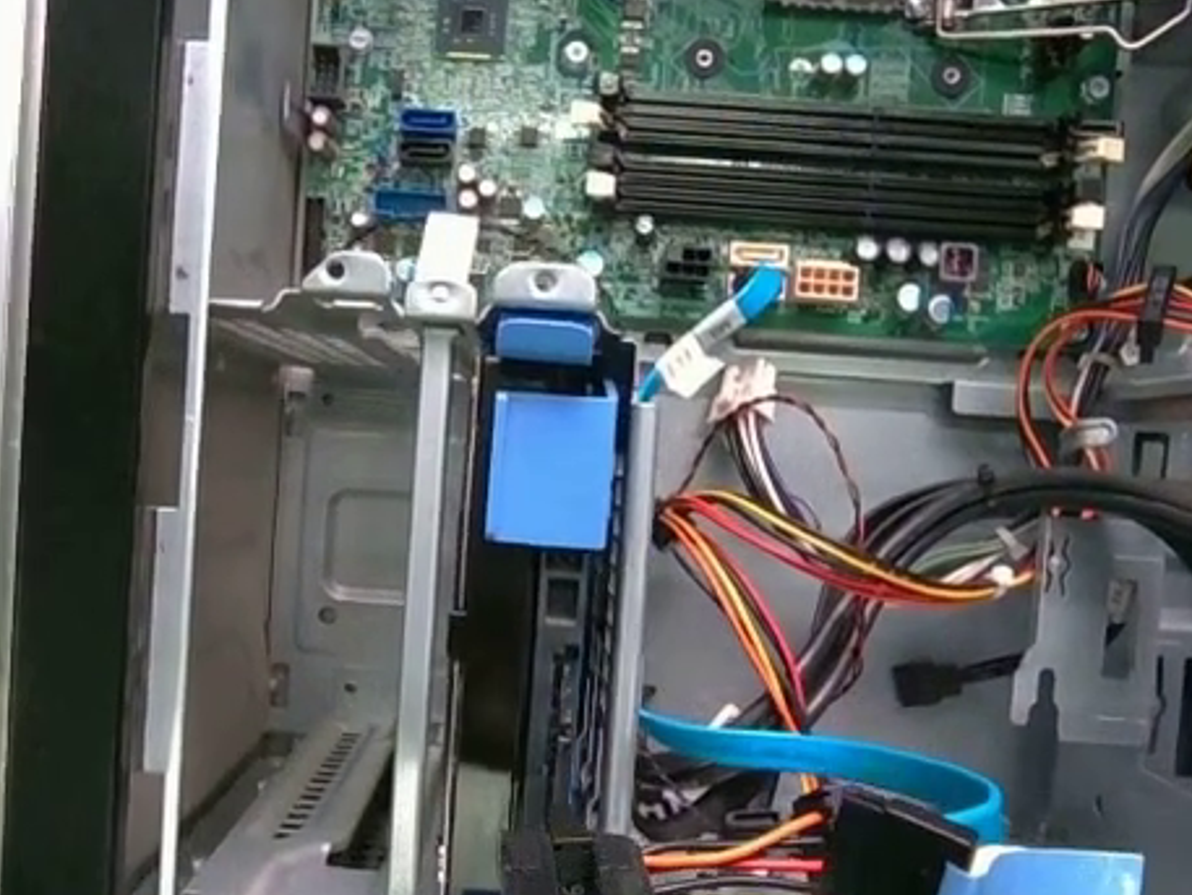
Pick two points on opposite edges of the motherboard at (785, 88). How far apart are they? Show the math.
Actual size ~ 24.2 cm
Endpoints: (311, 67), (1114, 103)
Size in the image = sqrt((1114 - 311)**2 + (103 - 67)**2) = 804 px
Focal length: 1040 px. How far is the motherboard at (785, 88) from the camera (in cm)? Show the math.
Depth = focal length * actual size / size in the image = 1040 * 24.2 / 804 = 31.3 cm
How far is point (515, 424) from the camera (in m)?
0.177
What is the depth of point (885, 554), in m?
0.279
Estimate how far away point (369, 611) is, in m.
0.334
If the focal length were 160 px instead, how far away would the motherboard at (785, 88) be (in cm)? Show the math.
Depth = focal length * actual size / size in the image = 160 * 24.2 / 804 = 4.8 cm
